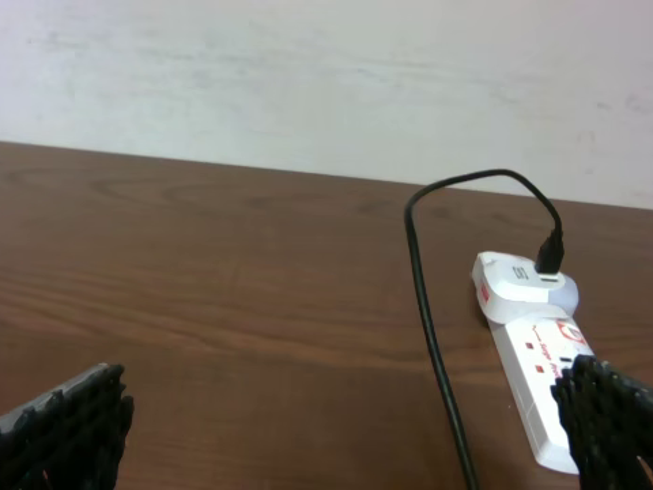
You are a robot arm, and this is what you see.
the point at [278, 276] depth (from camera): 40.9 centimeters
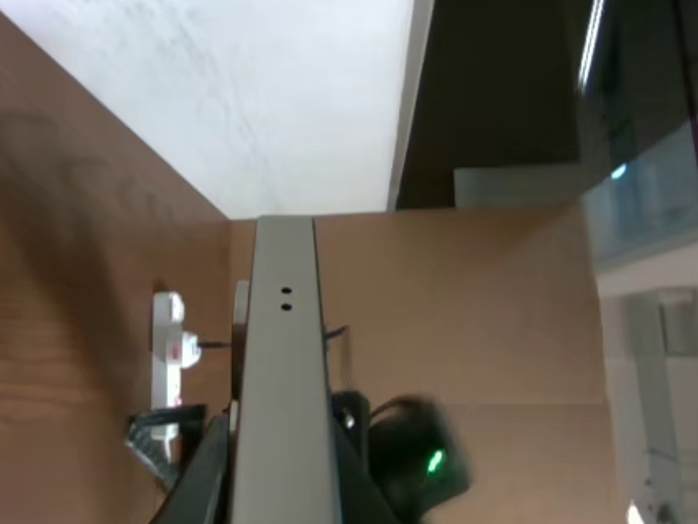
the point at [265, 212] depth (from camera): 115.5 centimeters
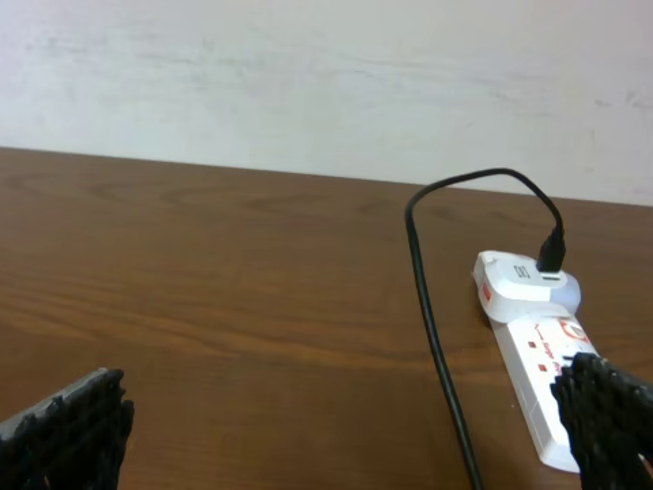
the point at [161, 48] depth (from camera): 55.1 centimeters
